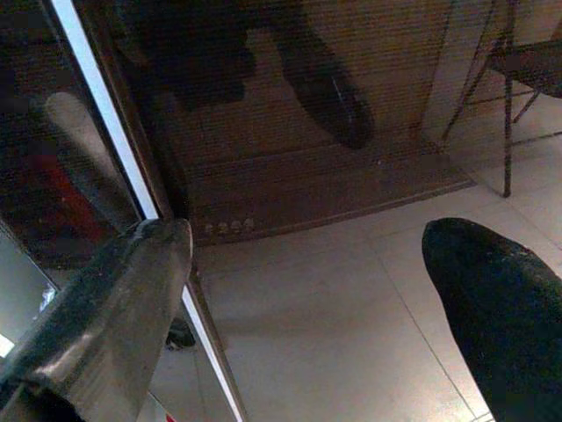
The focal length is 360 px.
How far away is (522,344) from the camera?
0.211 ft

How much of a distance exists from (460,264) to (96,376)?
0.076 meters

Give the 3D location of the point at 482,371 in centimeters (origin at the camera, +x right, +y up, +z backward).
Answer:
(4.2, -3.5, -7.5)

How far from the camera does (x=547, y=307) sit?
61 millimetres

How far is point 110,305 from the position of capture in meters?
0.060

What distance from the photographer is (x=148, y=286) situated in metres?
0.071

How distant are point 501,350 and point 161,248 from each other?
7.3cm

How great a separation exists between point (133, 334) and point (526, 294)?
0.072 m

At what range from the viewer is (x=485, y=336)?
74mm

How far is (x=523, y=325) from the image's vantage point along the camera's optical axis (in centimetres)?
6.4

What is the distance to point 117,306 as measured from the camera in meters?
0.061

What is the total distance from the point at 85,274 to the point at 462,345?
8.3 cm

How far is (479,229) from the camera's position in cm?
8.6

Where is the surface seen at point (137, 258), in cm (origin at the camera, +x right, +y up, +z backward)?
(-2.9, -1.0, -7.2)

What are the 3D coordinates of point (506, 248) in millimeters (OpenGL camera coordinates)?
(48, -9, -75)

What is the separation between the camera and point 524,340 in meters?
0.064
